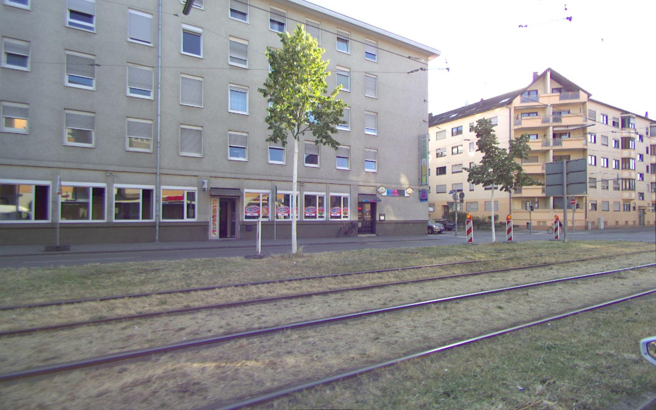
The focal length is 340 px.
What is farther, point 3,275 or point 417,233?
point 417,233

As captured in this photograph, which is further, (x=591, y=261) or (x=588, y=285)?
(x=591, y=261)

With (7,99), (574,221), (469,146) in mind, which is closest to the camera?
(7,99)

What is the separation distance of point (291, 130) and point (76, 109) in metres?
11.8

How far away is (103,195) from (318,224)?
12.3 meters

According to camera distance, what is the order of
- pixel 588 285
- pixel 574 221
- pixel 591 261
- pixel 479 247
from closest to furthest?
pixel 588 285 < pixel 591 261 < pixel 479 247 < pixel 574 221

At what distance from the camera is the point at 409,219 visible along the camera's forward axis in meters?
27.3

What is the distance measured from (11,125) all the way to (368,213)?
20727mm

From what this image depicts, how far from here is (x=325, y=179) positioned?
913 inches

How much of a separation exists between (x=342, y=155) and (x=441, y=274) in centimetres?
1668

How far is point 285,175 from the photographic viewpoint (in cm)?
2161

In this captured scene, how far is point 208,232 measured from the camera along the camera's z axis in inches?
760

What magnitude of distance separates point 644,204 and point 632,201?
1.49 m

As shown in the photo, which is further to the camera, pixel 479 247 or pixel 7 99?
pixel 7 99

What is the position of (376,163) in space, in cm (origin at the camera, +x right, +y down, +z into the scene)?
(346, -321, 2560)

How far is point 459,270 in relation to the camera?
8925 mm

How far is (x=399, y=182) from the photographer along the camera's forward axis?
26.7m

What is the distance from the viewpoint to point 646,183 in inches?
2036

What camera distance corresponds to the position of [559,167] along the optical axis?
60.1ft

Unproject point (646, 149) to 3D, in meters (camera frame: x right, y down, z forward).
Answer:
(50.59, -8.90, 53.86)

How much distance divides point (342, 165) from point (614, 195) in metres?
44.5

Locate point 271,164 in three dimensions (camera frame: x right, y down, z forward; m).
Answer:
(-3.73, -2.59, 21.14)

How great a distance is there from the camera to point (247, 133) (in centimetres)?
2038
